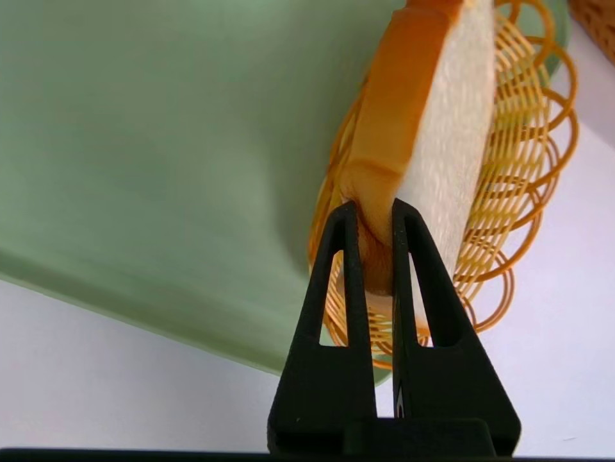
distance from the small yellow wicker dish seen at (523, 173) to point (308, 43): 12.9 centimetres
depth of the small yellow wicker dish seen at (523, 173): 21.0 centimetres
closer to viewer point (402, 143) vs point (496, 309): point (402, 143)
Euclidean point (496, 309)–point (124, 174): 23.6 centimetres
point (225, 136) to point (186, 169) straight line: 2.4 centimetres
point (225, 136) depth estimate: 20.7 centimetres
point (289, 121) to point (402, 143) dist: 11.2 centimetres
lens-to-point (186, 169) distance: 20.5 centimetres
